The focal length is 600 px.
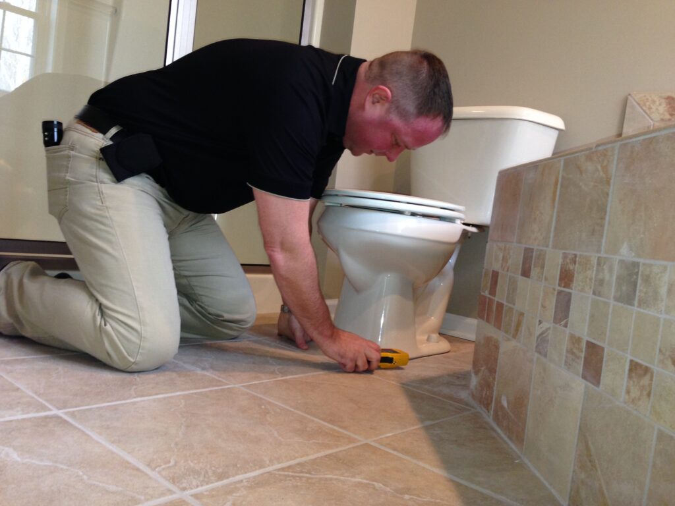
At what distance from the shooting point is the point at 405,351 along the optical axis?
1735 millimetres

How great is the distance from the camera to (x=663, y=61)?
1.91 metres

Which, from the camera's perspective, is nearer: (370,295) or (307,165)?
(307,165)

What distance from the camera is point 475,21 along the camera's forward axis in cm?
243

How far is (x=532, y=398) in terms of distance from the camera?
964mm

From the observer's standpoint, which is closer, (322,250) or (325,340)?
(325,340)

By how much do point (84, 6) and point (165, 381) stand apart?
1.34 meters

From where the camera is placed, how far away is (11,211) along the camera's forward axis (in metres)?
1.87

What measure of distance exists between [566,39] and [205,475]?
1.98m

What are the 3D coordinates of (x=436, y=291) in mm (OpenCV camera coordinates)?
(348, 136, 2135)

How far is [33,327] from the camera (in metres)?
1.36

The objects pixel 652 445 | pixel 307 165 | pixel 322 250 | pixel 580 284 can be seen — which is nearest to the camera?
pixel 652 445

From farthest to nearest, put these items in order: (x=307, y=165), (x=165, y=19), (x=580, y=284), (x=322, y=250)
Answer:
(x=322, y=250), (x=165, y=19), (x=307, y=165), (x=580, y=284)

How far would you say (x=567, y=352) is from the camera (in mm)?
857

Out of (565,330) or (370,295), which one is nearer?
(565,330)

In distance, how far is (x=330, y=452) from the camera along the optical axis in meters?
0.94

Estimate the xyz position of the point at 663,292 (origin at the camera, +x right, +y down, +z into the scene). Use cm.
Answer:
(34, 4, 64)

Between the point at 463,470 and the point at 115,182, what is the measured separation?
0.91 m

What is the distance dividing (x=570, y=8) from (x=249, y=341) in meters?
1.61

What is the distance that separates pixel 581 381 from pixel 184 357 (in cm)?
95

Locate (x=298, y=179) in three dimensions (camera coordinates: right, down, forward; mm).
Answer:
(-75, -140, 1153)

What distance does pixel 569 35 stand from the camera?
7.04ft

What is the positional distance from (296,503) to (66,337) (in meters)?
0.76
